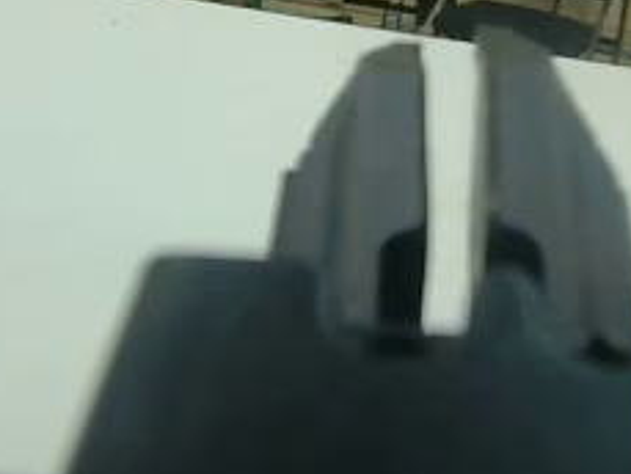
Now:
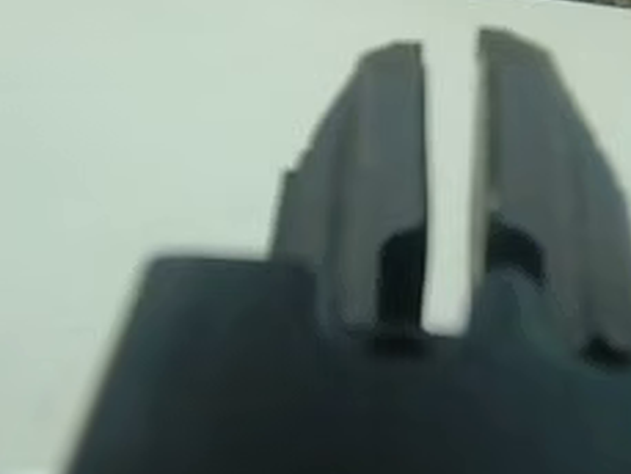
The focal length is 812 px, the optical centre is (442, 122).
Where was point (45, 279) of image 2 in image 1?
[64, 366]
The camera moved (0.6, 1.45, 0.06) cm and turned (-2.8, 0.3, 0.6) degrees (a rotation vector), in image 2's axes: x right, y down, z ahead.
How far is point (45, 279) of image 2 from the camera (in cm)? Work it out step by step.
Same point in image 1: (64, 366)
Lens distortion: small
With the camera's turn undone = (64, 366) rotated by (2.8, -0.3, -0.6) degrees = (66, 328)
Parallax in y = 328 − 279 = 49 px
Pixels from centre = 328 − 122 = 206 px
Depth = (focal length × move down − pixels from centre × move ahead) / parallax = (812 × 1.45 − 206 × 0.06) / 49 = (1177.4 − 12.36) / 49 = 1165.04 / 49 = 23.8 cm
